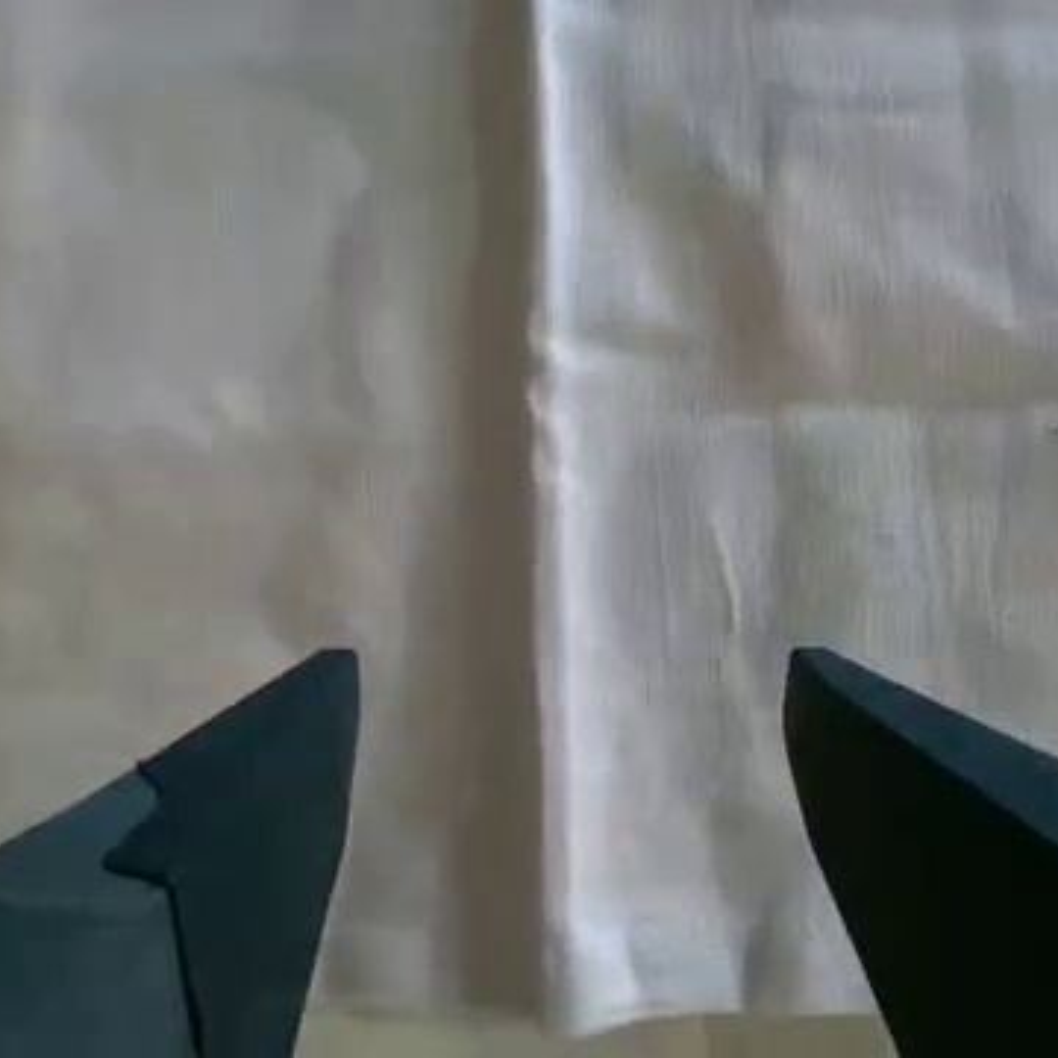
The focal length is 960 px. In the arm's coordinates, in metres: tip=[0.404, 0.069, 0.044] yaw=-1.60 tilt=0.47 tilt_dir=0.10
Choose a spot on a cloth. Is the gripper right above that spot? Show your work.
Cloth: pixel (556, 348)
Going straight down, the gripper lands at: (579, 679)
Offset right in the picture ≈ -0.003 m
Offset up in the picture ≈ 0.056 m
Picture right, in the arm's axes = (cos(yaw), sin(yaw)) = (cos(-1.60), sin(-1.60)) = (-0.029, -1.000)
Picture up, in the arm's axes = (-sin(yaw), cos(yaw)) = (1.000, -0.029)
Move = offset right × picture right + offset up × picture up = -0.003 × (-0.029, -1.000) + 0.056 × (1.000, -0.029) = (0.056, 0.001) m
New position = tip + move = (0.404, 0.069) + (0.056, 0.001) = (0.460, 0.070) m
Length of the move = √(0.056² + 0.001²) = 0.056 m
Lined up (within 0.02 m)? 0.056 ≥ 0.02, so no
